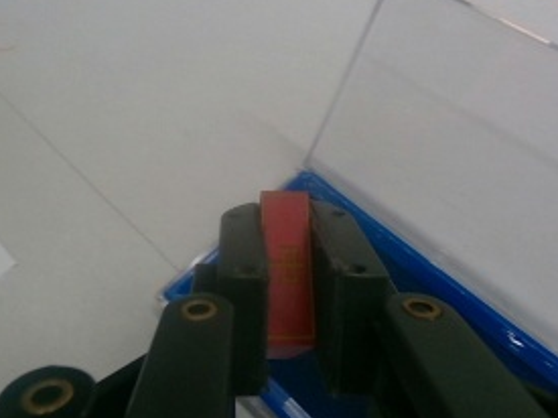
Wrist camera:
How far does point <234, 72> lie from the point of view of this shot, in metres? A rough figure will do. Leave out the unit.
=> 0.25
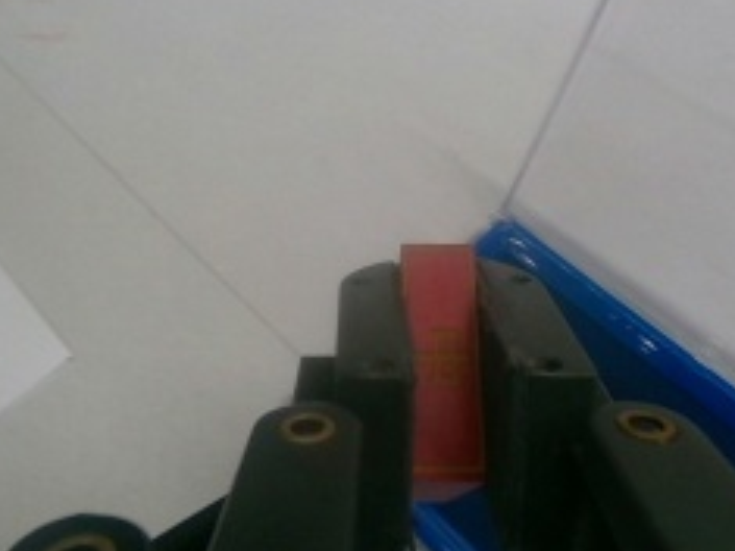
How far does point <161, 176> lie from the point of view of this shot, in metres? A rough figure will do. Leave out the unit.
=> 0.23
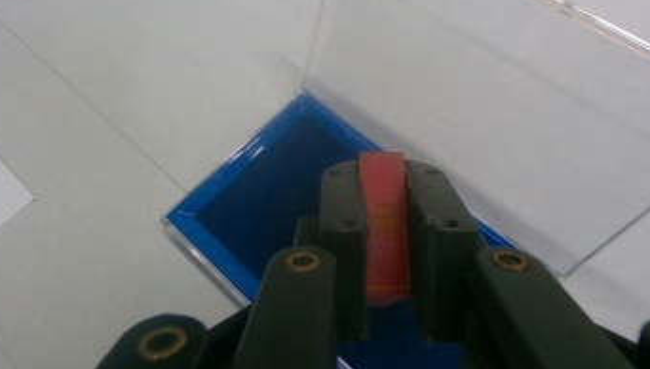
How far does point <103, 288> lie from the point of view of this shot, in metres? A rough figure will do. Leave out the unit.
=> 0.18
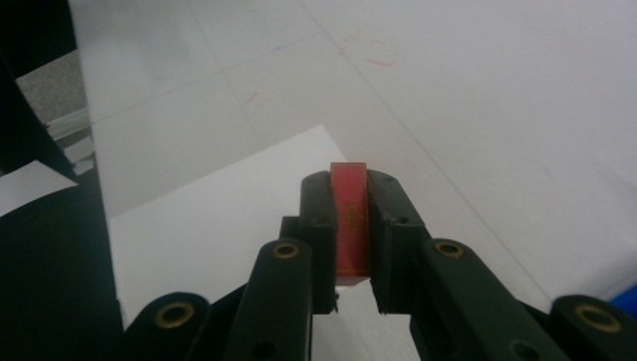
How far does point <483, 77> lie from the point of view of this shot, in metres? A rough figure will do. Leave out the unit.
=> 0.24
